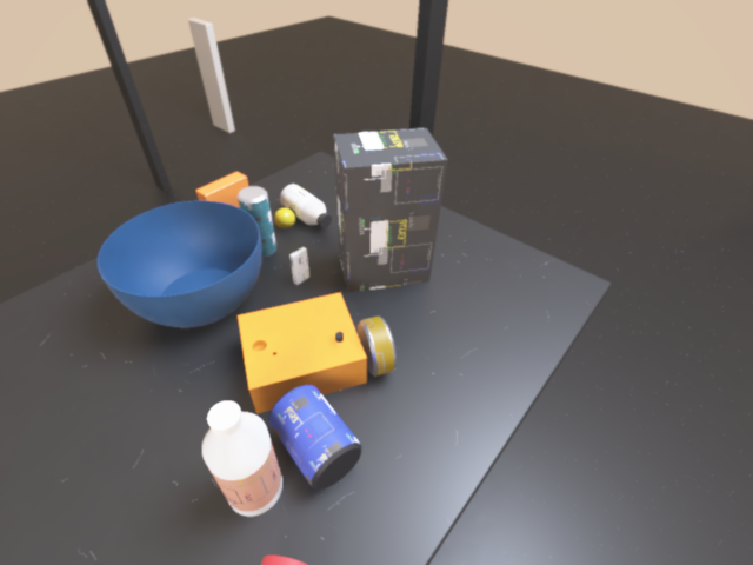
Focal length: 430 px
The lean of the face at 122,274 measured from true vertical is 18°.
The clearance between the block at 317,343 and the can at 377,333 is 0.8 cm.
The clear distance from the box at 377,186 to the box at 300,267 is 6.5 cm.
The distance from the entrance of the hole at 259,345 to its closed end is 1.1 cm.
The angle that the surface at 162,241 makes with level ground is 70°.
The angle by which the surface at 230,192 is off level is 89°.
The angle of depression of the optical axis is 44°.
